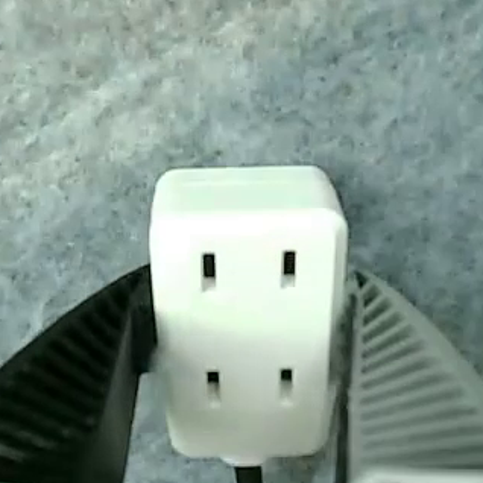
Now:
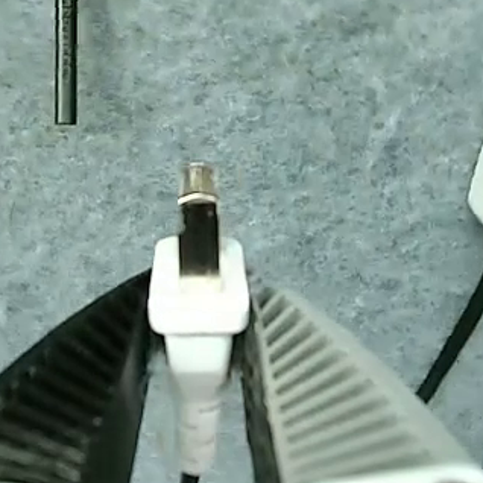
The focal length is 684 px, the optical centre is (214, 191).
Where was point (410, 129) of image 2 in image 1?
hidden
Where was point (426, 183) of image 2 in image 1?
hidden
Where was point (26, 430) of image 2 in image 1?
on the gripper
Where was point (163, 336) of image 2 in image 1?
moved
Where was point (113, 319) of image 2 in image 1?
on the gripper
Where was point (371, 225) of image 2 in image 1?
hidden
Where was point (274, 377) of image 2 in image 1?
on the gripper
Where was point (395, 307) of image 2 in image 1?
out of view
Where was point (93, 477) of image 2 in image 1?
on the gripper
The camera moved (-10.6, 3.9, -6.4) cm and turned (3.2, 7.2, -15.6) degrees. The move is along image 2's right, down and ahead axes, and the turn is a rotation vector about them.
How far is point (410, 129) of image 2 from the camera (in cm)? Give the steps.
Match in image 1: hidden, so can't triangulate
Estimated depth ≈ 19.6 cm
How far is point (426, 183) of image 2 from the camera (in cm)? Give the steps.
Match in image 1: hidden, so can't triangulate
Estimated depth ≈ 20.2 cm
